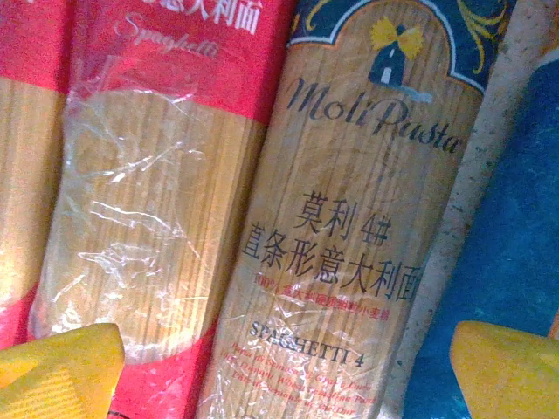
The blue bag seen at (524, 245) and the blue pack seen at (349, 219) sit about 6.1 cm from each other.
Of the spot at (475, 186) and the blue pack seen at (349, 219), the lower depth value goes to the blue pack seen at (349, 219).
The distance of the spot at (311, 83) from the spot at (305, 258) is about 6.4 cm.
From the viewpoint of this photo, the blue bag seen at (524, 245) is 11.8 cm away.
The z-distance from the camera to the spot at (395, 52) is 11.6 cm.
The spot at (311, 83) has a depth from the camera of 12.3 cm.
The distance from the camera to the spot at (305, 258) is 12.7 cm.
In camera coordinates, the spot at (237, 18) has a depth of 12.4 cm.
